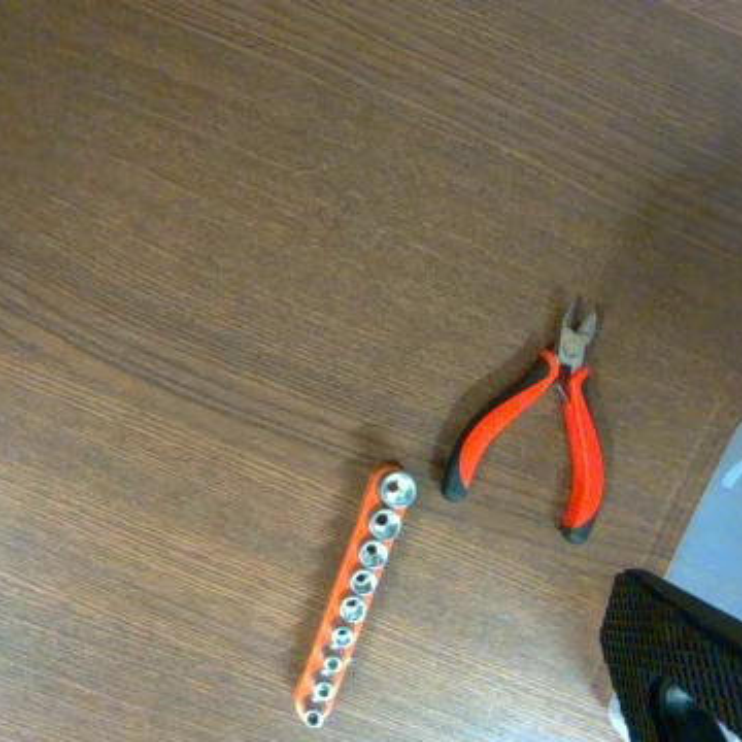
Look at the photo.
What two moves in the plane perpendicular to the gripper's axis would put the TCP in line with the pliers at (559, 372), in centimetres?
13 right, 7 down

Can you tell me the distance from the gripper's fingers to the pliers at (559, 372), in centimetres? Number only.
25

